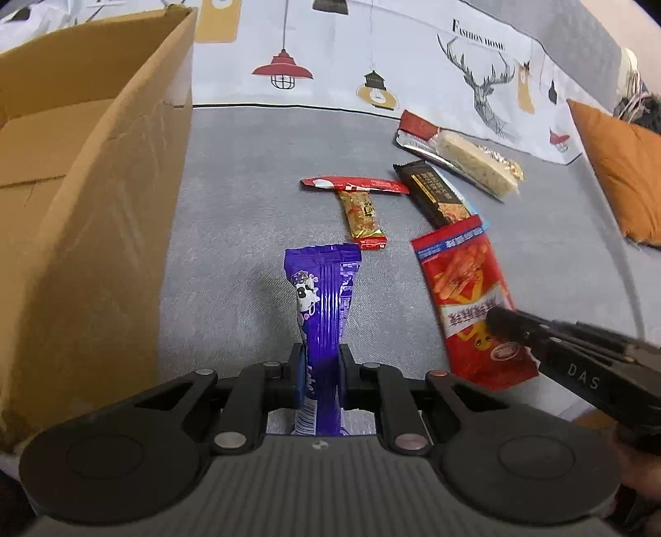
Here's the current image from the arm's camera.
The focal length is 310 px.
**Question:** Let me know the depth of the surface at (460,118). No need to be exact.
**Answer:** I'd estimate 42 cm.

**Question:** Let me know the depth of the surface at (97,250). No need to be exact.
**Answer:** I'd estimate 9 cm.

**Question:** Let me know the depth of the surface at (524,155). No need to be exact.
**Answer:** I'd estimate 44 cm.

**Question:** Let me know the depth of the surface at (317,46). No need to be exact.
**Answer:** I'd estimate 35 cm.

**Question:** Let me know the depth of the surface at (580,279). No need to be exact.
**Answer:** I'd estimate 31 cm.

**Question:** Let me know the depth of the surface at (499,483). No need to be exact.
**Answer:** I'd estimate 4 cm.

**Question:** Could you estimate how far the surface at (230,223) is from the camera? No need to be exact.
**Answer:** That's 23 cm.

